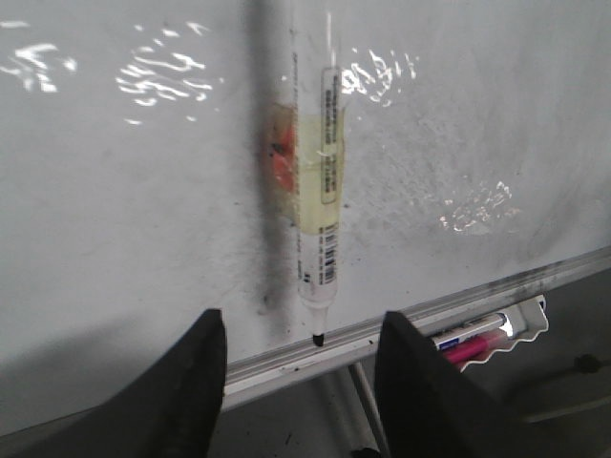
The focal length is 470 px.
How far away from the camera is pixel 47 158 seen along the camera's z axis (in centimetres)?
13.1

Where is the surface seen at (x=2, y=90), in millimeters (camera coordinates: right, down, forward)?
(-77, -30, 120)

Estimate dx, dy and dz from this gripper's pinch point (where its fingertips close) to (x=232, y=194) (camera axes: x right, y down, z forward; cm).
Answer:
(-2.6, -3.9, 5.1)

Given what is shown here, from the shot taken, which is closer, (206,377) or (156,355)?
(206,377)

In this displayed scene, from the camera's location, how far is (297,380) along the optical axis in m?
0.212

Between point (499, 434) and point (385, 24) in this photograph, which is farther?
point (385, 24)

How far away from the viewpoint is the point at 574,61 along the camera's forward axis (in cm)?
25.4

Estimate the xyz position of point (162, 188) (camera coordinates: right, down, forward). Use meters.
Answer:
(-0.046, -0.007, 0.152)

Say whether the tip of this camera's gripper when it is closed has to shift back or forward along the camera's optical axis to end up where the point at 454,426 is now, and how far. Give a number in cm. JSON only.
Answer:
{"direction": "back", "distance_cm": 4.4}

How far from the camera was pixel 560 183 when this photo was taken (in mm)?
293

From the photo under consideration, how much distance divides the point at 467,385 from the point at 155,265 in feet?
0.365

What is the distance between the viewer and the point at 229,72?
151mm

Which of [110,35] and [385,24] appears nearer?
[110,35]

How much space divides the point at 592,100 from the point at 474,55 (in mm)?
116

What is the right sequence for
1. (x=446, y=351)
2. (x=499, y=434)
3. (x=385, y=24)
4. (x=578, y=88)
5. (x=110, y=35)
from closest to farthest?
(x=499, y=434), (x=110, y=35), (x=385, y=24), (x=578, y=88), (x=446, y=351)

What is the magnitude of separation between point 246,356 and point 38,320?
0.270 feet

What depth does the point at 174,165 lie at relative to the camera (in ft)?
0.496

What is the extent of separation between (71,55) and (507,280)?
0.268 metres

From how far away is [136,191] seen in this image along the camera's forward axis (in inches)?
5.80

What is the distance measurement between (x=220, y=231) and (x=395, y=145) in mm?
85

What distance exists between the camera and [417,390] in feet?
0.299

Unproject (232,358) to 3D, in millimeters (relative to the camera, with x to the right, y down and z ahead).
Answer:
(-30, 61, 193)

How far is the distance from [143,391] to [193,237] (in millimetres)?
91

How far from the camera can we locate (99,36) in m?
0.128

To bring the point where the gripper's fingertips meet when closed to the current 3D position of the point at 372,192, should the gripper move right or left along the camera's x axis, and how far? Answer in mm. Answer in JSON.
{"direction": "right", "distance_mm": 29}

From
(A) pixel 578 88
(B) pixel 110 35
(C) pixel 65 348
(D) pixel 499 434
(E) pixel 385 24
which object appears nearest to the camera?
(D) pixel 499 434

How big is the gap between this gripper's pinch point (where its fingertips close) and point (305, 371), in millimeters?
106
